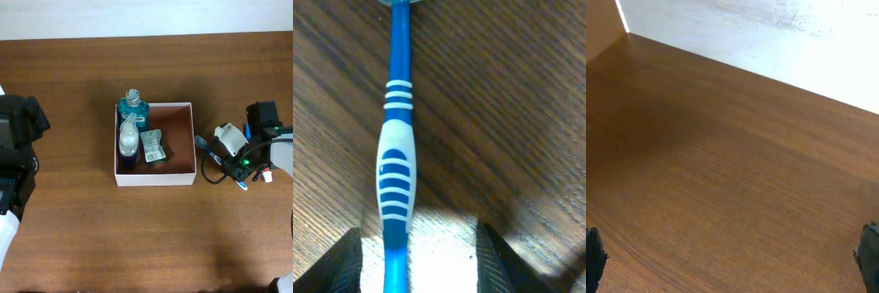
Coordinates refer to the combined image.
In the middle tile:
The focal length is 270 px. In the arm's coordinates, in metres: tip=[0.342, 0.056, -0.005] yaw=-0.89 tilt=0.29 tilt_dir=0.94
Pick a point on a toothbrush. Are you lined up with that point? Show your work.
Toothbrush: pixel (394, 176)
Where the gripper would land: (408, 242)
Error right in the picture ≈ -0.004 m
Error up in the picture ≈ 0.027 m
Picture right, in the arm's axes = (cos(yaw), sin(yaw)) = (cos(-0.89), sin(-0.89)) = (0.629, -0.777)
Picture up, in the arm's axes = (-sin(yaw), cos(yaw)) = (0.777, 0.629)
Move = error right * picture right + error up * picture up = -0.004 * (0.629, -0.777) + 0.027 * (0.777, 0.629) = (0.018, 0.020) m
Goal = tip + move = (0.342, 0.056) + (0.018, 0.020) = (0.360, 0.076) m
Length of the move = sqrt(0.018^2 + 0.020^2) = 0.027 m
Lined up (within 0.02 m)? 0.027 >= 0.02, so no
